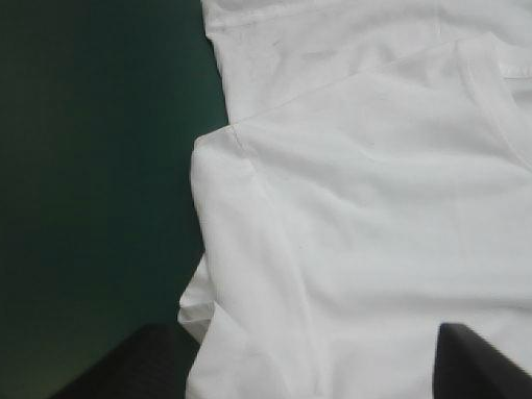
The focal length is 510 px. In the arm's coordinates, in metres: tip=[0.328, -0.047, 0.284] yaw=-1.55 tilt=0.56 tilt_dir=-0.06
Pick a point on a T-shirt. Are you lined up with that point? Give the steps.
T-shirt: pixel (391, 240)
Where the gripper would land: (293, 340)
Offset right in the image: about 0.063 m
Offset up in the image: about 0.060 m
Image right, in the arm's axes = (cos(yaw), sin(yaw)) = (cos(-1.55), sin(-1.55)) = (0.021, -1.000)
Image up, in the arm's axes = (-sin(yaw), cos(yaw)) = (1.000, 0.021)
Move = offset right * image right + offset up * image up = 0.063 * (0.021, -1.000) + 0.060 * (1.000, 0.021) = (0.061, -0.062) m
New position = tip + move = (0.328, -0.047) + (0.061, -0.062) = (0.389, -0.109) m
Length of the move = sqrt(0.061^2 + (-0.062)^2) = 0.087 m
Lined up (within 0.02 m)? 0.087 >= 0.02, so no
